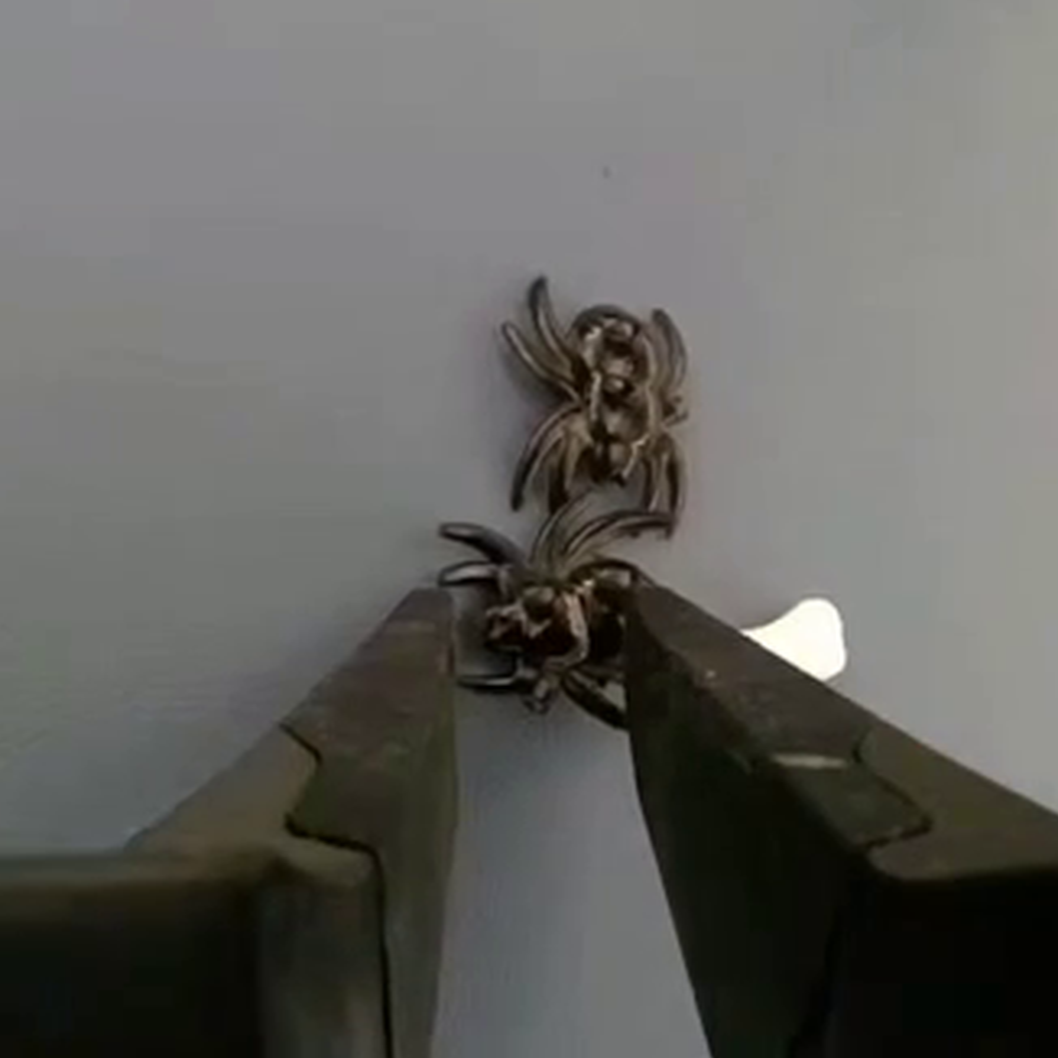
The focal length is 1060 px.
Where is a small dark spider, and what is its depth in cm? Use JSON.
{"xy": [553, 624], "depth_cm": 11.3}
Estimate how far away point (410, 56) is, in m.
0.133
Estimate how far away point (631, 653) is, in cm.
9.9
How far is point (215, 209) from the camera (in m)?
0.117
